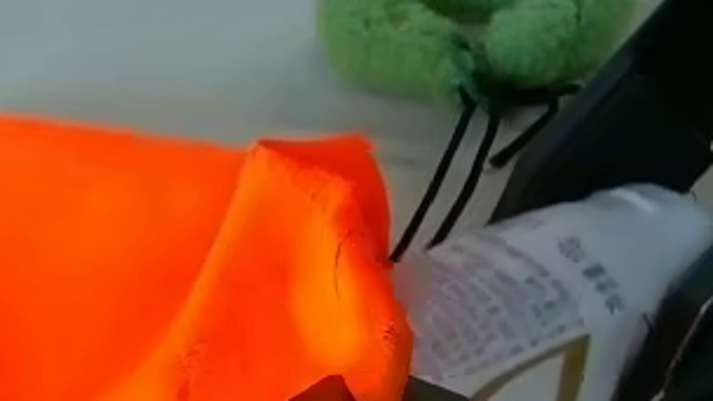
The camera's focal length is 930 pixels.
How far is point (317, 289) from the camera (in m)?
0.113
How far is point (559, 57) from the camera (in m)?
0.212
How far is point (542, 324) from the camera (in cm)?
12.5
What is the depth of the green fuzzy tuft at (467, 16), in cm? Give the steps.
True span ≈ 7.5 cm
Endpoints: (317, 16), (629, 16)
Apparent span = 629 - 317 = 312 px
Distance from the camera = focal length · true span / apparent span = 930 · 7.5 / 312 = 22.4 cm
